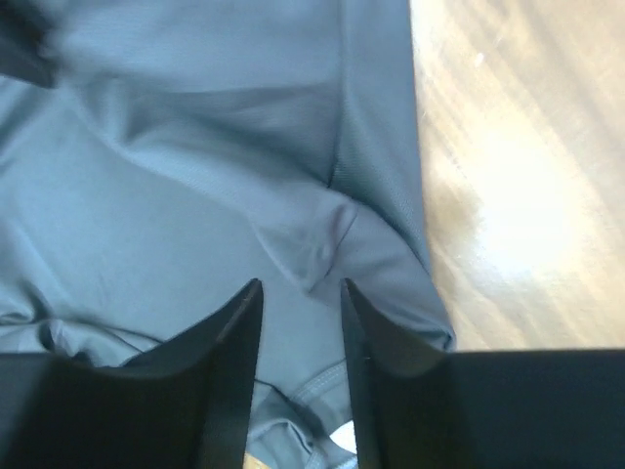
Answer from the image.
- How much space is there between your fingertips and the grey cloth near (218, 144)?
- 8.7 centimetres
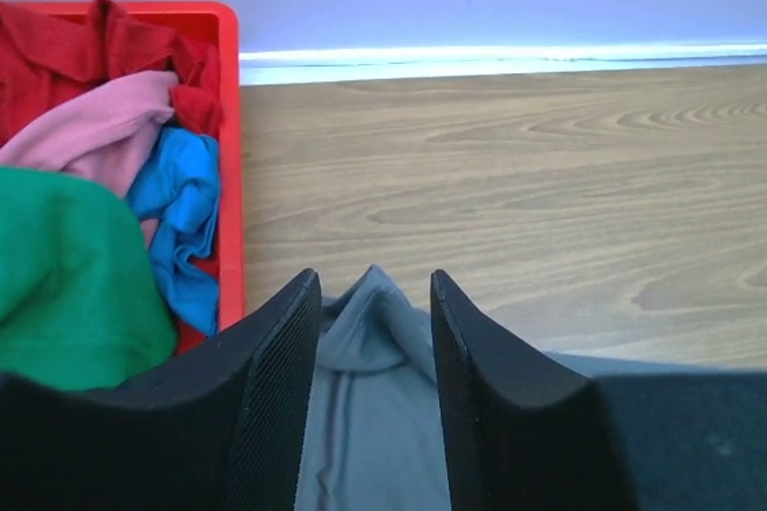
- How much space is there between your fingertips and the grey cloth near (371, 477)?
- 23.9 centimetres
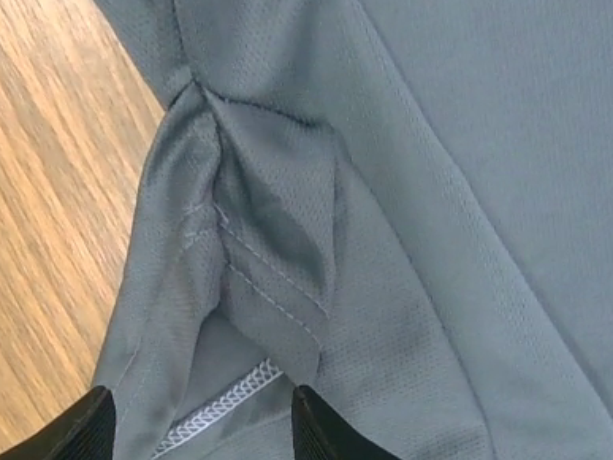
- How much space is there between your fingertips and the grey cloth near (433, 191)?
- 7.9 centimetres
